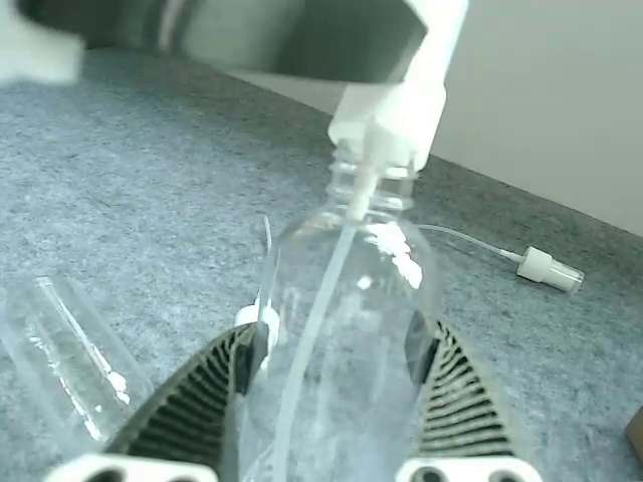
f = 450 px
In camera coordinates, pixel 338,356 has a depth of 13.2 cm.
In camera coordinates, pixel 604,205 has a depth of 41.9 cm.
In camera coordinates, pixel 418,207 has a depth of 40.4 cm.
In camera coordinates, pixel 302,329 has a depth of 13.2 cm.
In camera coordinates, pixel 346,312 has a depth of 12.8 cm.
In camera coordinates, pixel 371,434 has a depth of 14.1 cm.
